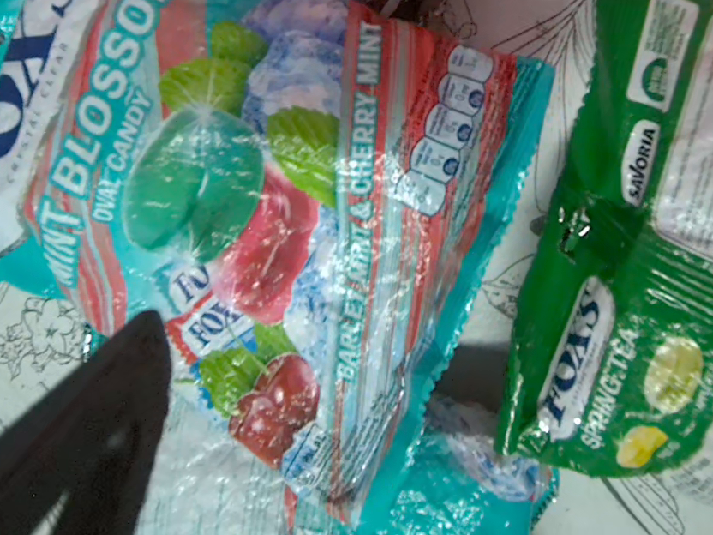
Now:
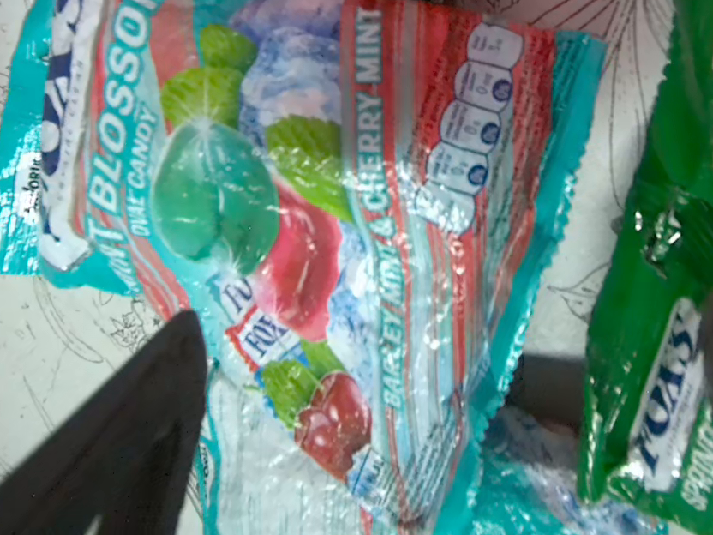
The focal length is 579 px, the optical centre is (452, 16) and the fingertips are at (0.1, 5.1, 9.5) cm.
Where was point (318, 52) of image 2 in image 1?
[324, 55]
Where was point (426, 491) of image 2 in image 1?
[359, 464]
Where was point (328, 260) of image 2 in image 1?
[299, 244]
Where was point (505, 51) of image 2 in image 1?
[479, 68]
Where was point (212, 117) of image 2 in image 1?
[215, 104]
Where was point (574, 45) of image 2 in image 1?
[530, 69]
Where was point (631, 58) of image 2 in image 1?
[559, 87]
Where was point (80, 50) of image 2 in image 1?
[66, 33]
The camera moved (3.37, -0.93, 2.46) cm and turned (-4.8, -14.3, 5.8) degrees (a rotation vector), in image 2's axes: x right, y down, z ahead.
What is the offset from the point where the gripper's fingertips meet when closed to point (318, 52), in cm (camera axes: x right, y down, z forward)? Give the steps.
In image 1: (324, 55)
Lens distortion: small
Without the rotation = (324, 55) rotated by (4.8, 14.3, -5.8) degrees = (473, 11)
Parallax in x = 473 − 318 = 155 px
Pixels from centre = 473 − 452 = 21 px
Depth = (focal length × move right − pixels from centre × move ahead) / parallax = (579 × 3.37 − 21 × 2.46) / 155 = (1951.23 − 51.66) / 155 = 1899.57 / 155 = 12.3 cm
Right of the camera = (x − centre x) × depth / focal length = (318 − 452) × 12.3 / 579 = -2.8 cm
Down from the camera = (y − centre y) × depth / focal length = (52 − 16) × 12.3 / 579 = 0.8 cm
Offset = (right, down, depth) − fingertips = (-2.8, 0.8, 12.3) − (0.1, 5.1, 9.5) = (-2.9, -4.3, 2.8) cm
Between the fingers? no
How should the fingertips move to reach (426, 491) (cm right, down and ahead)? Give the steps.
In image 1: (359, 464)
Lens distortion: small
Without the rotation = (359, 464) rotated by (4.8, 14.3, -5.8) degrees = (546, 391)
Parallax in x = 546 − 426 = 120 px
Pixels from centre = 546 − 452 = 94 px
Depth = (focal length × move right − pixels from centre × move ahead) / parallax = (579 × 3.37 − 94 × 2.46) / 120 = (1951.23 − 231.24) / 120 = 1719.99 / 120 = 14.3 cm
Right of the camera ≈ -0.6 cm
Down from the camera ≈ 11.0 cm
Offset = (right, down, depth) − fingertips = (-0.6, 11.0, 14.3) − (0.1, 5.1, 9.5) = (-0.7, 5.9, 4.8) cm
Between the fingers? no
